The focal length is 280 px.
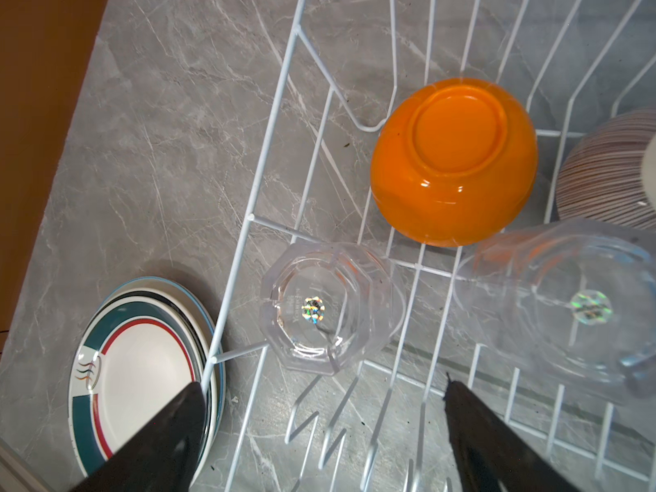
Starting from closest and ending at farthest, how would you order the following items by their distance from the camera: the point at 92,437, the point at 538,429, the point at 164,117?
the point at 538,429, the point at 92,437, the point at 164,117

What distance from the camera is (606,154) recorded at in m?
0.163

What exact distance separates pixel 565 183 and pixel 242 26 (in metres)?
0.370

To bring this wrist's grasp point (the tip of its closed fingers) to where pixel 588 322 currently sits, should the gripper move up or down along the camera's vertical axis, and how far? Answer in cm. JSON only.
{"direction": "up", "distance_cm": 1.9}

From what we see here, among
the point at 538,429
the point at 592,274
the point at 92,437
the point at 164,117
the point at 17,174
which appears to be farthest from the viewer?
the point at 17,174

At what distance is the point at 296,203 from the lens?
0.931 feet

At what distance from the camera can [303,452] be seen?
25.5 cm

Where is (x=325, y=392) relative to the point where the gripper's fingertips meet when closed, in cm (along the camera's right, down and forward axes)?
(0.0, 7.6, 15.9)

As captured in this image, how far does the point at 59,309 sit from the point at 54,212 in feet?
0.451

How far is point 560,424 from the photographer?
200 mm

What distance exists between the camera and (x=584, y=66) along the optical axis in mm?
218

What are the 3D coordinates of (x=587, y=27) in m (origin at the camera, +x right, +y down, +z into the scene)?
(0.208, -0.164, 0.220)

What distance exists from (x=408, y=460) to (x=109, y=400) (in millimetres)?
320

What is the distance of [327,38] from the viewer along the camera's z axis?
293 mm

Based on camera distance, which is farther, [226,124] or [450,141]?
[226,124]

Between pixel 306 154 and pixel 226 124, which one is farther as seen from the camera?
pixel 226 124

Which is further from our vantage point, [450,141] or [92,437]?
[92,437]

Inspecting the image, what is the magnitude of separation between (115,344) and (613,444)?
1.456 feet

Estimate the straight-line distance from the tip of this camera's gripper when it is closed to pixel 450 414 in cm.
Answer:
4.3

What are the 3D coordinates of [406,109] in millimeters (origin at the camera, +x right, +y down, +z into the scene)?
(53, -87, 185)

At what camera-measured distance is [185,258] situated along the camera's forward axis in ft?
1.052

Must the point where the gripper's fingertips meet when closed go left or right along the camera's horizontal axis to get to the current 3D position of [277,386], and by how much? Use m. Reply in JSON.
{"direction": "left", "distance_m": 0.047}

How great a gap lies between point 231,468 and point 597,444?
30.1 cm

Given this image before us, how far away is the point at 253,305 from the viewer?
0.944 feet

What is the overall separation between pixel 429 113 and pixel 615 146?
107 millimetres

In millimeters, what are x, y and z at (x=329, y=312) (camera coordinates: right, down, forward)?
(1, 32, 145)

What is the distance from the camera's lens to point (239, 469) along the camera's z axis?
27.3 centimetres
